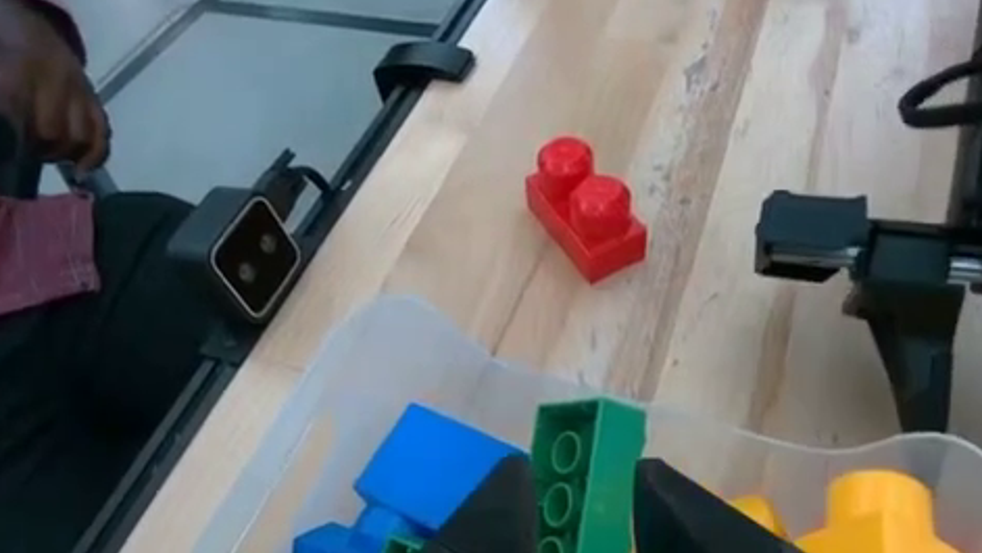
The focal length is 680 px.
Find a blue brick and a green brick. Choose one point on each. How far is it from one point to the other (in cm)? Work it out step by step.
Blue brick: at (436, 455), depth ≈ 23.3 cm
Green brick: at (586, 430), depth ≈ 20.4 cm
Offset in the image plane ≈ 5.1 cm
Depth offset = 23.3 - 20.4 = 2.9 cm
Distance = √(offset in the image plane² + depth offset²) = √(5.1² + 2.9²) = 5.9 cm
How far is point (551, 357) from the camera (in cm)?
29.4
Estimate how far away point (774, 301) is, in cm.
29.7
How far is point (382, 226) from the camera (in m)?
0.349
